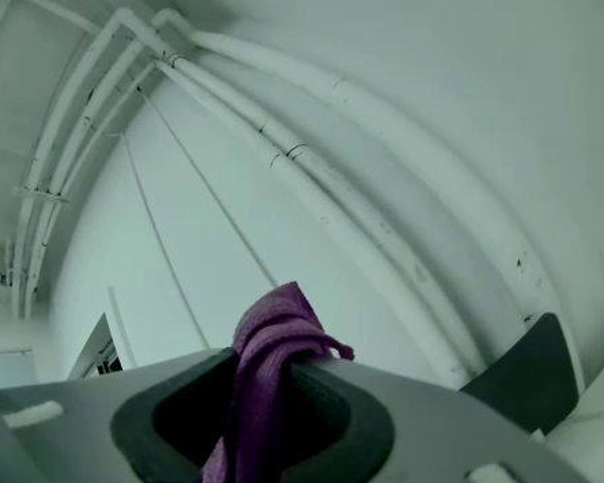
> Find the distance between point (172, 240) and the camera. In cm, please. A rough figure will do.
66
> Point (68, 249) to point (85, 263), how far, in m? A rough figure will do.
0.63
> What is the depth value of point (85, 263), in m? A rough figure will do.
0.94
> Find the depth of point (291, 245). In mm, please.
520
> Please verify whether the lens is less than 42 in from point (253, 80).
Yes.
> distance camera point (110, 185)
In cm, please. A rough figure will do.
92
